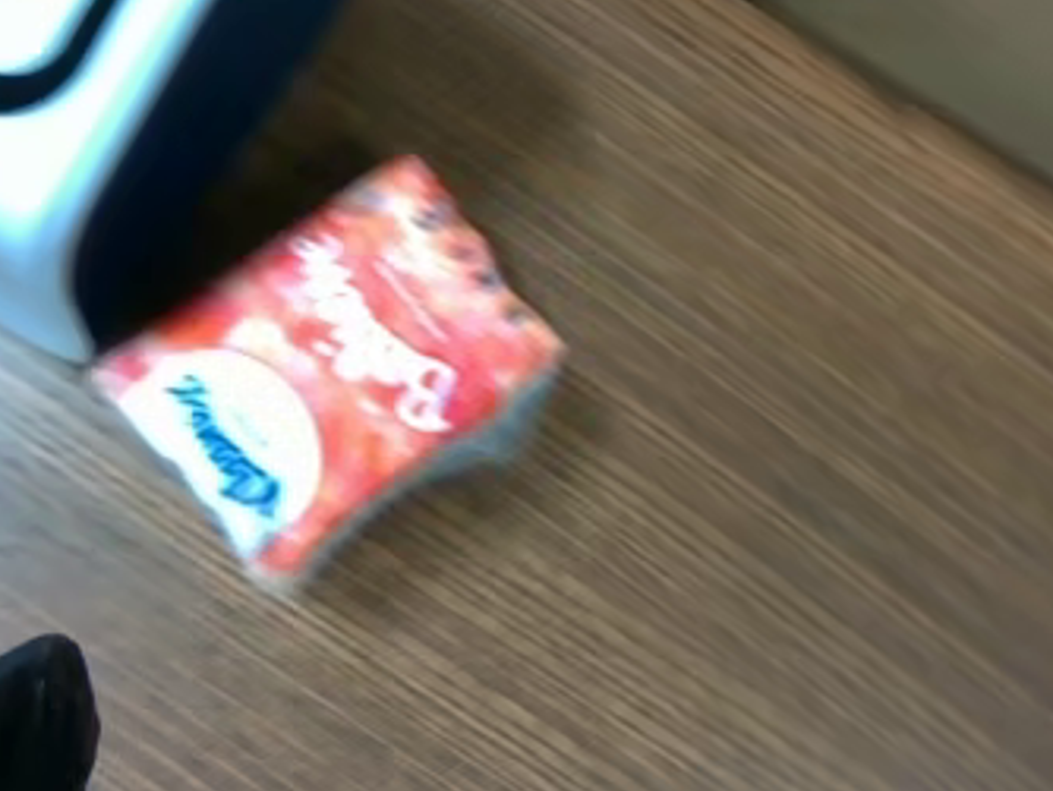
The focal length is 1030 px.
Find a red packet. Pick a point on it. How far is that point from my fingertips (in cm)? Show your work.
Where the fingertips would meet: pixel (583, 691), depth ≈ 9.5 cm
Red packet: pixel (329, 370), depth ≈ 17.7 cm
Forward = object depth − fingertip depth = 17.7 − 9.5 = 8.2 cm
Right of the fingertips ≈ -4.4 cm
Down from the fingertips ≈ -2.5 cm
Total distance = √(forward² + right² + down²) = √(8.2² + (-4.4)² + (-2.5)²) = 9.6 cm
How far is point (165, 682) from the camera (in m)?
0.192
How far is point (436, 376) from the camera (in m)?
0.180
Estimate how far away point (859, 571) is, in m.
0.218
